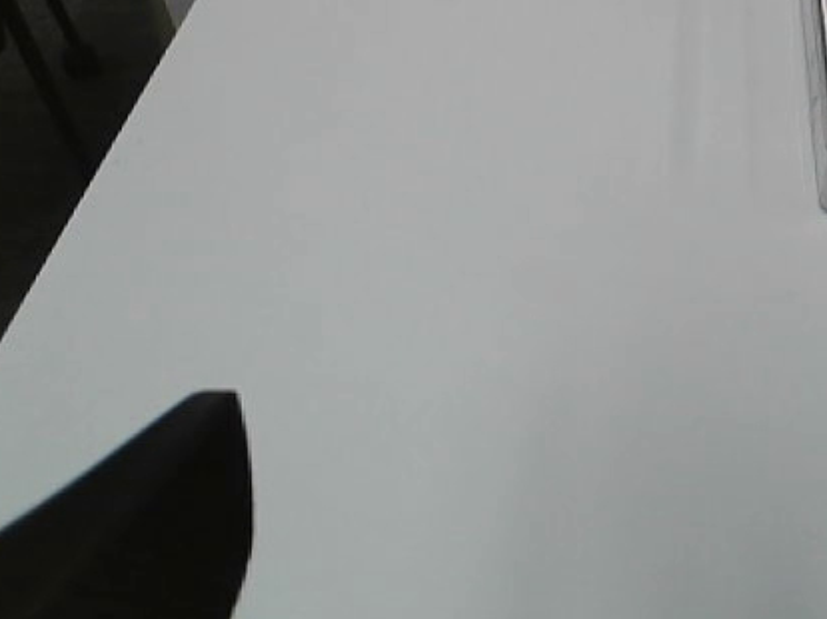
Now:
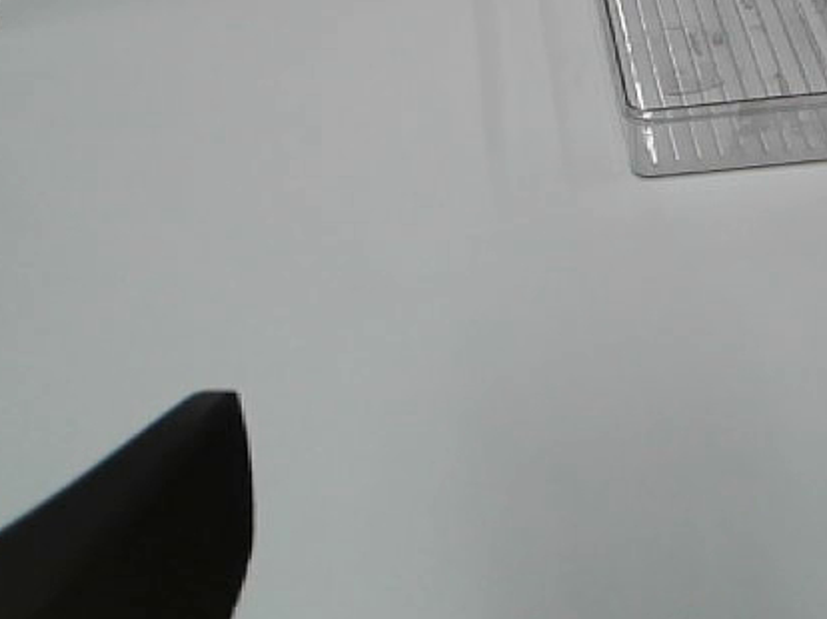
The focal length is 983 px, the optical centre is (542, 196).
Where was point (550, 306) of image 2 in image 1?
[717, 326]
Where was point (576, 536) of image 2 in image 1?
[716, 561]
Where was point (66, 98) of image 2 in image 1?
[282, 43]
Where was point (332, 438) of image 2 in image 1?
[487, 413]
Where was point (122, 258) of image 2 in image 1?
[314, 203]
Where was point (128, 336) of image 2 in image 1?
[311, 277]
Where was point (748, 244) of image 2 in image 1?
out of view
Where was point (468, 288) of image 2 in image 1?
[637, 292]
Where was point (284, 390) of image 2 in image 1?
[448, 357]
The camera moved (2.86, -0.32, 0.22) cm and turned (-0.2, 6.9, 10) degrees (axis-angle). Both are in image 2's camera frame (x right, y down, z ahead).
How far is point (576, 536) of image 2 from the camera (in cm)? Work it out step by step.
Same point in image 1: (716, 561)
Lens distortion: small
Corrected for the turn = (716, 561) rotated by (0.2, -6.9, -10) degrees = (655, 526)
Parallax in x = 655 - 576 = 79 px
Pixels from centre = 655 - 542 = 113 px
Depth = (focal length * move right - pixels from centre * move ahead) / parallax = (983 * 2.86 - 113 * 0.22) / 79 = (2811.38 - 24.86) / 79 = 2786.52 / 79 = 35.3 cm
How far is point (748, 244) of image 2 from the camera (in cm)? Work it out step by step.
Same point in image 1: out of view, so can't triangulate
Depth by eye ~ 44.7 cm
